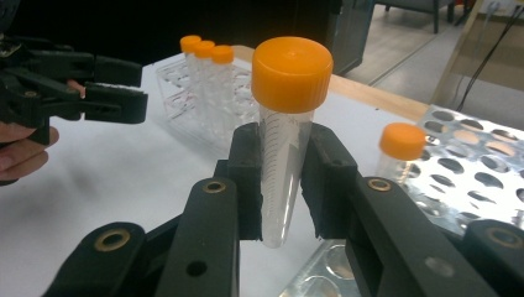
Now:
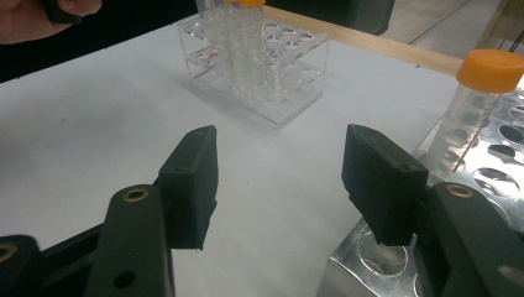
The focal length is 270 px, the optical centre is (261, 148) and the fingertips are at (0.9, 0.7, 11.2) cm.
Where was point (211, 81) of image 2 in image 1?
[187, 122]
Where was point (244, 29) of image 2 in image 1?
[215, 80]
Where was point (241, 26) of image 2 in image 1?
[213, 77]
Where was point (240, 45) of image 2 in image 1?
[212, 94]
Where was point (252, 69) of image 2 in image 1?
[224, 116]
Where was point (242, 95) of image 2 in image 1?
[215, 137]
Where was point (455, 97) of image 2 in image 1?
[380, 159]
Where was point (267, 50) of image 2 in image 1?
[237, 99]
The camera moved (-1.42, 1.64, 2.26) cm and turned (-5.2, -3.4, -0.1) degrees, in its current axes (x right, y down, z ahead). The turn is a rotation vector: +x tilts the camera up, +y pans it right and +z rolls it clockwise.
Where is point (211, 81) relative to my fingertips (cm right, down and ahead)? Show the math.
Same point in image 1: (187, 122)
Lens distortion: small
Without the rotation = (187, 122) rotated by (5.2, 3.4, 0.1) degrees = (203, 97)
Parallax in y = 97 − 81 = 16 px
Pixels from centre = 97 − 148 = -51 px
Depth = (focal length × move down − pixels from centre × move ahead) / parallax = (270 × 1.64 − (-51) × 2.26) / 16 = (442.8 − (-115.26)) / 16 = 558.06 / 16 = 34.9 cm
Right of the camera = (x − centre x) × depth / focal length = (211 − 261) × 34.9 / 270 = -6.5 cm
Down from the camera = (y − centre y) × depth / focal length = (81 − 148) × 34.9 / 270 = -8.7 cm
From the fingertips = (right, down, depth) − fingertips = (-6.5, -8.7, 34.9) − (0.9, 0.7, 11.2) = (-7.4, -9.4, 23.7) cm
Would closing now pinch that exact spot? no
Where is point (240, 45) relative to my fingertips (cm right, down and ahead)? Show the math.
Same point in image 1: (212, 94)
Lens distortion: small
Without the rotation = (212, 94) rotated by (5.2, 3.4, 0.1) degrees = (228, 69)
Parallax in y = 69 − 45 = 24 px
Pixels from centre = 69 − 148 = -79 px
Depth = (focal length × move down − pixels from centre × move ahead) / parallax = (270 × 1.64 − (-79) × 2.26) / 24 = (442.8 − (-178.54)) / 24 = 621.34 / 24 = 25.9 cm
Right of the camera = (x − centre x) × depth / focal length = (240 − 261) × 25.9 / 270 = -2.0 cm
Down from the camera = (y − centre y) × depth / focal length = (45 − 148) × 25.9 / 270 = -9.9 cm
From the fingertips = (right, down, depth) − fingertips = (-2.0, -9.9, 25.9) − (0.9, 0.7, 11.2) = (-2.9, -10.6, 14.7) cm
Would closing now pinch that exact spot? no
